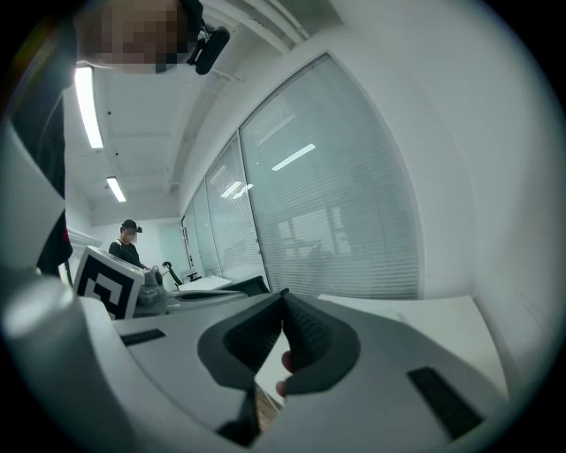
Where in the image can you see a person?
[131, 241]

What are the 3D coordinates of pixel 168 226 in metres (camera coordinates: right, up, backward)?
(-3.506, 0.046, -3.237)

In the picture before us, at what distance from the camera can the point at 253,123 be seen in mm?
1031

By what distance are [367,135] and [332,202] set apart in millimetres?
391

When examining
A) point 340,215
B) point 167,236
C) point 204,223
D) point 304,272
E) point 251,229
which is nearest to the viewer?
point 340,215

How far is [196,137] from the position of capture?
6.925 ft

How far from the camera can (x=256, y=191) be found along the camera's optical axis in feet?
3.543

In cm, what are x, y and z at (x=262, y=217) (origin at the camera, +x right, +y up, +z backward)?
(-19.0, 8.4, -106.8)

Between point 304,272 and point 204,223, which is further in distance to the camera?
point 204,223

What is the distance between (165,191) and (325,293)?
4884 mm

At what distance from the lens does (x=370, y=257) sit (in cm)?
59.4

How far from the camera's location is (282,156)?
34.14 inches

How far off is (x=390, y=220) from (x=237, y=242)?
51.99 inches

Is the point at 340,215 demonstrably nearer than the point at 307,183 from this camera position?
Yes

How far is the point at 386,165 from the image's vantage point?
49.6cm

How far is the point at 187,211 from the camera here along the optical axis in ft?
9.236

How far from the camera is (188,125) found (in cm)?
177.9

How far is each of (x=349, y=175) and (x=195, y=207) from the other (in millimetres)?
2669
